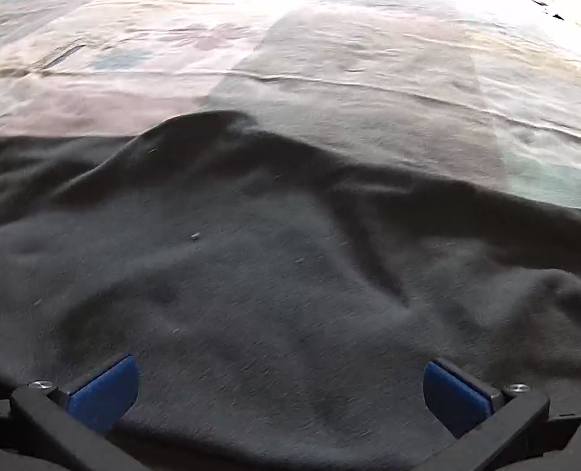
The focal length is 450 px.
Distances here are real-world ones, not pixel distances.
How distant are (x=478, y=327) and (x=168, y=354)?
0.464 ft

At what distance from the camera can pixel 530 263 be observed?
22.6 centimetres

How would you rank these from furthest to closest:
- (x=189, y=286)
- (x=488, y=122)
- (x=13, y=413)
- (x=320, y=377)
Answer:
(x=488, y=122), (x=189, y=286), (x=320, y=377), (x=13, y=413)

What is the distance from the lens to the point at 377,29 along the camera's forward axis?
526 millimetres

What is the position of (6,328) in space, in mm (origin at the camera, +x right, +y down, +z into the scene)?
(-135, 43, 181)

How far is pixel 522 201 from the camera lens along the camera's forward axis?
24.3cm

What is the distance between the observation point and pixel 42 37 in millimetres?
506

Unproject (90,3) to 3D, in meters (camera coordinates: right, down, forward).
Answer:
(-0.326, -0.389, 0.623)

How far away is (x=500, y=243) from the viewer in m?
0.23

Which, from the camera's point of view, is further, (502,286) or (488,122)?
(488,122)

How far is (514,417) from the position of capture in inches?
2.95

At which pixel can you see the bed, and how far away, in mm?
[358, 40], 489 mm

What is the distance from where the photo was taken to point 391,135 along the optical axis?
0.33 m

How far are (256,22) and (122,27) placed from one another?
0.585 feet

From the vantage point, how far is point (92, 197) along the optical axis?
0.25m

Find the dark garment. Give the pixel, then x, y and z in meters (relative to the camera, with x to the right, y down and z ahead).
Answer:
(299, 275), at (0.004, 0.019, 0.217)

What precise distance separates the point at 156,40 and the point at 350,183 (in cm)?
35.8

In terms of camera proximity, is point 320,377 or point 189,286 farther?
point 189,286

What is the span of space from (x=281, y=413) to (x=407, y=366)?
0.06 meters
